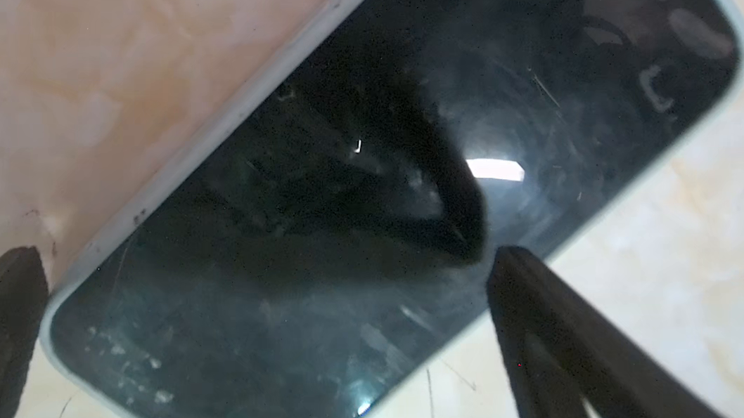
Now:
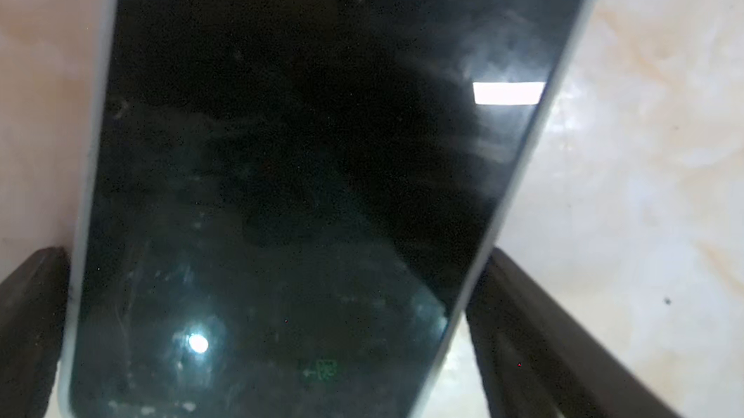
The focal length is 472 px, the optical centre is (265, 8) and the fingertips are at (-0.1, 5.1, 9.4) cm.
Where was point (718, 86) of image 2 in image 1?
[739, 224]
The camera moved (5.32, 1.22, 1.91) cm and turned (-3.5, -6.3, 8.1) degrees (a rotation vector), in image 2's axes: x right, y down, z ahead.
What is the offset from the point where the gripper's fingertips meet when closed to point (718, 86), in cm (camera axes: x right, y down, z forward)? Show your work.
In image 1: (739, 224)
Lens distortion: small
Corrected for the turn = (739, 224) rotated by (3.5, 6.3, -8.1) degrees = (871, 137)
Parallax in x = 871 - 718 = 153 px
Pixels from centre = 871 - 265 = 606 px
Depth = (focal length * move right - pixels from centre * move ahead) / parallax = (472 * 5.32 - 606 * 1.91) / 153 = (2511.04 - 1157.46) / 153 = 1353.58 / 153 = 8.8 cm
Right of the camera = (x - centre x) * depth / focal length = (718 - 265) * 8.8 / 472 = 8.4 cm
Down from the camera = (y - centre y) * depth / focal length = (86 - 8) * 8.8 / 472 = 1.5 cm
From the fingertips = (right, down, depth) - fingertips = (8.4, 1.5, 8.8) - (-0.1, 5.1, 9.4) = (8.5, -3.6, -0.6) cm
Between the fingers? no
